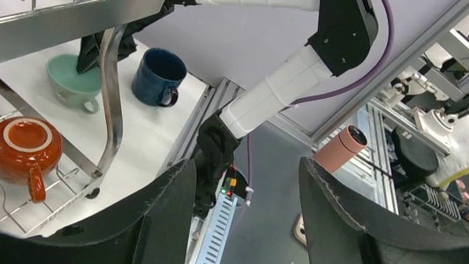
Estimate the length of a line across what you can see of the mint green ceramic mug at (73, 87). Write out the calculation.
Real size: about 9.2 cm
Endpoints: (73, 55), (73, 107)
Size in the image = 107 - 55 = 52 px
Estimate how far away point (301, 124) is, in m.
0.937
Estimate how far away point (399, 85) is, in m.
1.252
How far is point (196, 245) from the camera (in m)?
0.563
